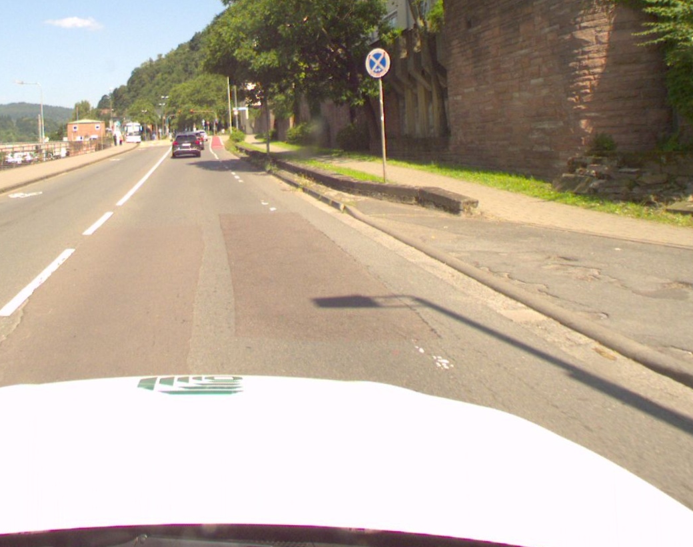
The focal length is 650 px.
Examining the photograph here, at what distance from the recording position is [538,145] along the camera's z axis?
15320 millimetres

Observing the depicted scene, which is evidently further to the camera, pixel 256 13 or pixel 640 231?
pixel 256 13

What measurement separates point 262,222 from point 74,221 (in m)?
3.44

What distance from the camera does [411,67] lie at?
911 inches

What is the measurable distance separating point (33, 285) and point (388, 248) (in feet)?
14.7

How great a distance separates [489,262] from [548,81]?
8.27 metres

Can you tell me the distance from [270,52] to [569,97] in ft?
36.1

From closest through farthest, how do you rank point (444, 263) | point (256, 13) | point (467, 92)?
point (444, 263)
point (467, 92)
point (256, 13)

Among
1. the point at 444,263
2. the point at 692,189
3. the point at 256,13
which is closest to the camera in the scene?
the point at 444,263

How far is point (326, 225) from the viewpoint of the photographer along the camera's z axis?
35.1 feet

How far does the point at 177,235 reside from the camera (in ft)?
30.9

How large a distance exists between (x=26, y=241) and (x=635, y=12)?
11.4 metres

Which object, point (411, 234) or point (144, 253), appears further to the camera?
point (411, 234)

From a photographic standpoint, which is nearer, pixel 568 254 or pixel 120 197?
pixel 568 254

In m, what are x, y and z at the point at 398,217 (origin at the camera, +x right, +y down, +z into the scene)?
(0.78, -0.91, 11.17)

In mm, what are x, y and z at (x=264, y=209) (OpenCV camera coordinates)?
(-1627, -1182, 12793)

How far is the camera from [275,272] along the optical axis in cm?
715

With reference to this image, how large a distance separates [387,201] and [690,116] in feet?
15.9

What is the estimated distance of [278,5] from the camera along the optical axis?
2060 cm

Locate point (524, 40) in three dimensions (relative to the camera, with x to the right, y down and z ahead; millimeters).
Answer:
(3878, -5141, 15122)

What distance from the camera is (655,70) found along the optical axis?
12998 mm

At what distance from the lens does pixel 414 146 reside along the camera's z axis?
22.8 metres

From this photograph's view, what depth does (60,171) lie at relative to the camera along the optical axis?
91.5ft
